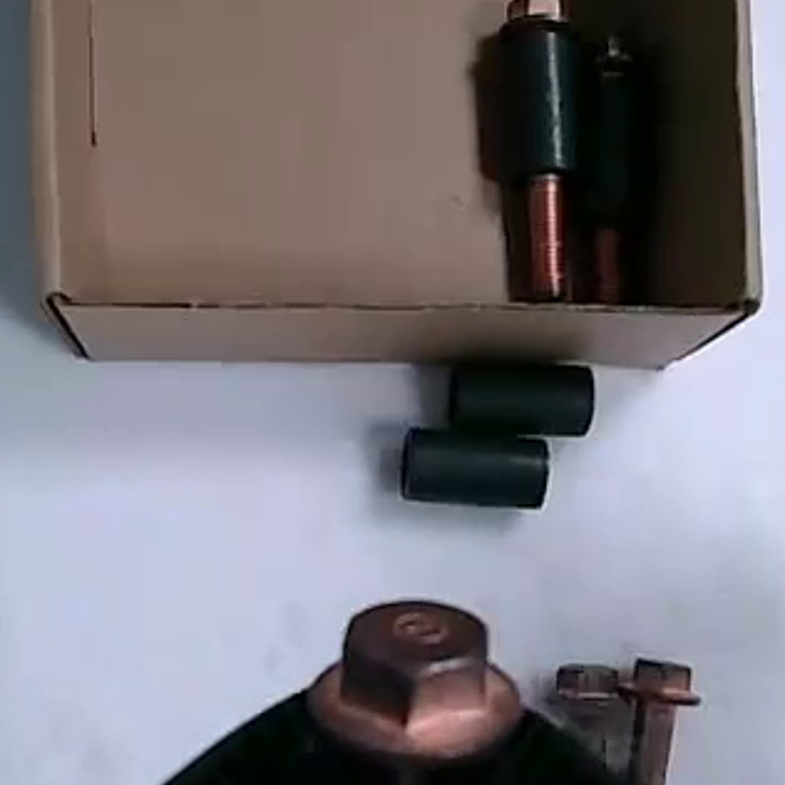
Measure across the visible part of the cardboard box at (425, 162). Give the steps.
Real size: about 16.2 cm
Edges: (36, 162), (753, 162)
Apparent size = 753 - 36 = 717 px
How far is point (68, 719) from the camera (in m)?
0.27
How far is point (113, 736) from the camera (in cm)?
27.0
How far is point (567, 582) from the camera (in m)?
0.30
